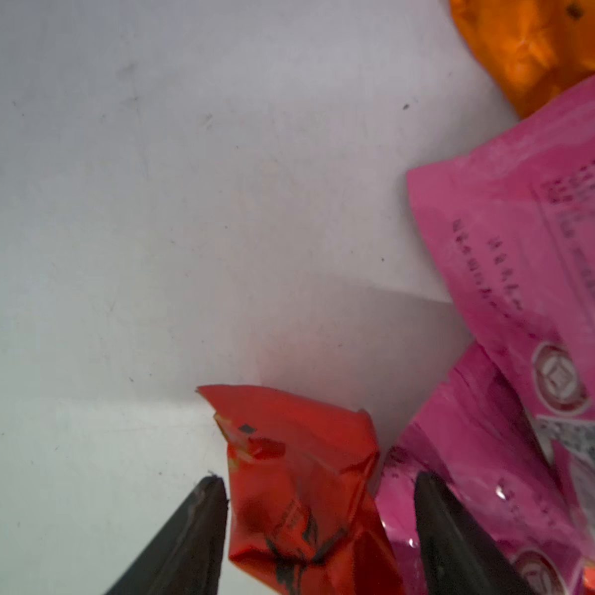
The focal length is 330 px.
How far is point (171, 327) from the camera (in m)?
0.114
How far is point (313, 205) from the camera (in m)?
0.100
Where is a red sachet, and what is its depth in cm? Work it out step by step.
Pixel: (309, 542)
Endpoints: (230, 503), (369, 478)
Span in the image = √((369 - 230)² + (503 - 478)²) = 141 px
Actual span ≈ 3.8 cm
Distance = focal length × actual span / span in the image = 330 × 3.8 / 141 = 8.9 cm
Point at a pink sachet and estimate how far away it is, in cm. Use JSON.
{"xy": [550, 217], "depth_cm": 7.1}
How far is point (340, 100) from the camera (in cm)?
9.3
